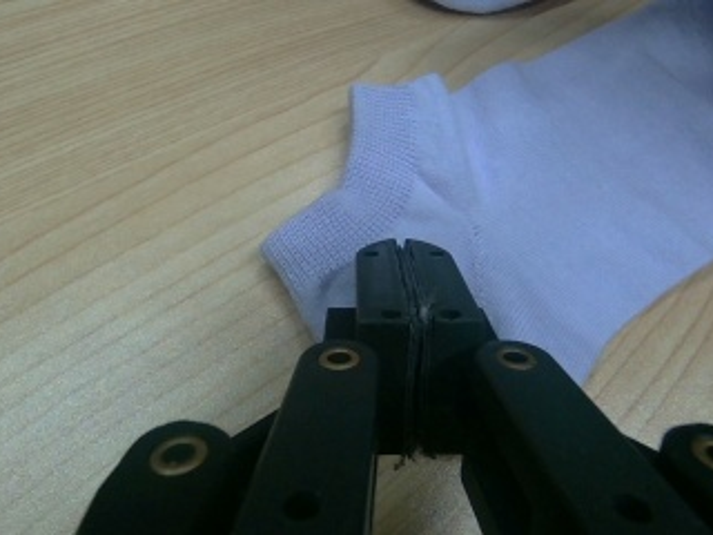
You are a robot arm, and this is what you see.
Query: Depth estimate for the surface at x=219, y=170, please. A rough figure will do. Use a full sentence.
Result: The surface at x=219, y=170 lies at roughly 13 cm from the camera.
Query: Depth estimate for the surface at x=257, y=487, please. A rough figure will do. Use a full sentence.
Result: The surface at x=257, y=487 lies at roughly 5 cm from the camera.
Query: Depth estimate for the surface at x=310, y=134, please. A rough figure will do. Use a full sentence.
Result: The surface at x=310, y=134 lies at roughly 14 cm from the camera.
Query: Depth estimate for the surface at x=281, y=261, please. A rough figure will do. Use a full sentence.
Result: The surface at x=281, y=261 lies at roughly 10 cm from the camera.
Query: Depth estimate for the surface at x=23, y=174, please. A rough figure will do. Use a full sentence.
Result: The surface at x=23, y=174 lies at roughly 12 cm from the camera.
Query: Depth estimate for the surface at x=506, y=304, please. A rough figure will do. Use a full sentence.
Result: The surface at x=506, y=304 lies at roughly 10 cm from the camera.
